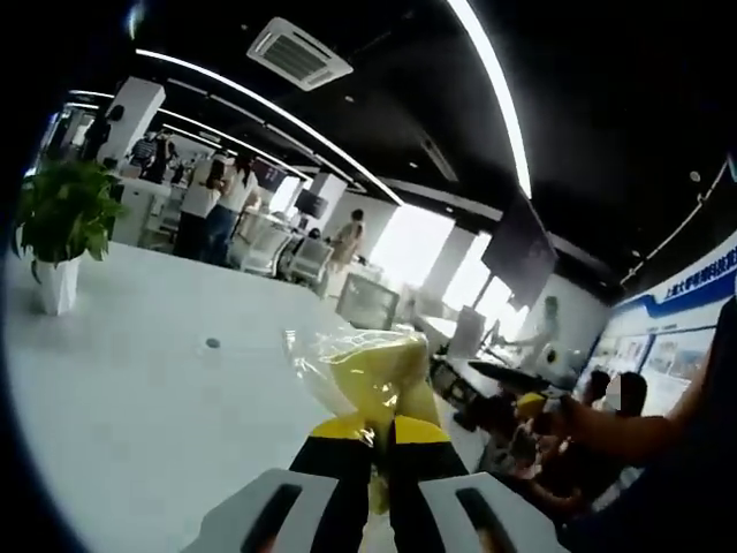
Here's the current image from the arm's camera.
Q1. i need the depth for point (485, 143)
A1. roughly 201.3 centimeters

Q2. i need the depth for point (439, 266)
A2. roughly 395.1 centimeters

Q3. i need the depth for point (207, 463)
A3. roughly 21.6 centimeters

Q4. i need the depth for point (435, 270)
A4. roughly 396.3 centimeters

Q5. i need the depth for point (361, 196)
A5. roughly 511.5 centimeters

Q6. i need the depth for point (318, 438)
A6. roughly 8.2 centimeters

